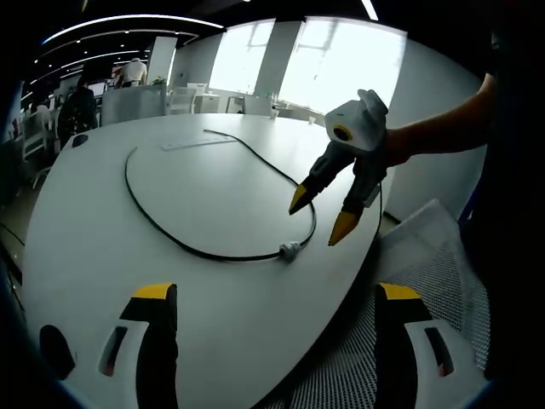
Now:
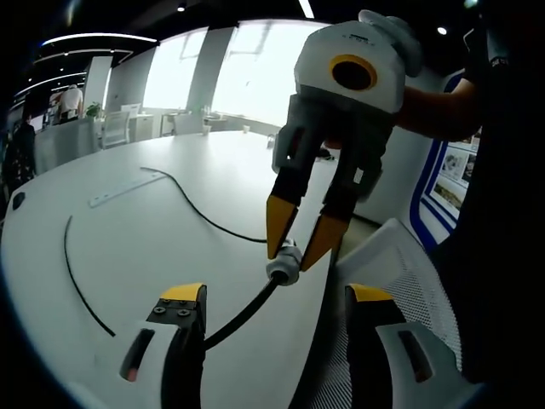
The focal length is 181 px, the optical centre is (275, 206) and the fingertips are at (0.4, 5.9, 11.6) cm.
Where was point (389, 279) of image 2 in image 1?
[427, 257]
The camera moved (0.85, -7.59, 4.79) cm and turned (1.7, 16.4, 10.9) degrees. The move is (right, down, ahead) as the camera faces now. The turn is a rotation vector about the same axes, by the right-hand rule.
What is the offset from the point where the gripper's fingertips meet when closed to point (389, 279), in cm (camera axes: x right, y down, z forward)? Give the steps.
In image 1: (427, 257)
Lens distortion: too large to triangulate
Depth: about 23.0 cm
Right of the camera: about 18.3 cm
Down from the camera: about 11.8 cm
From the fingertips = (right, down, depth) - fingertips = (18.3, 11.8, 23.0) - (0.4, 5.9, 11.6) = (17.9, 5.9, 11.4) cm
Between the fingers? no
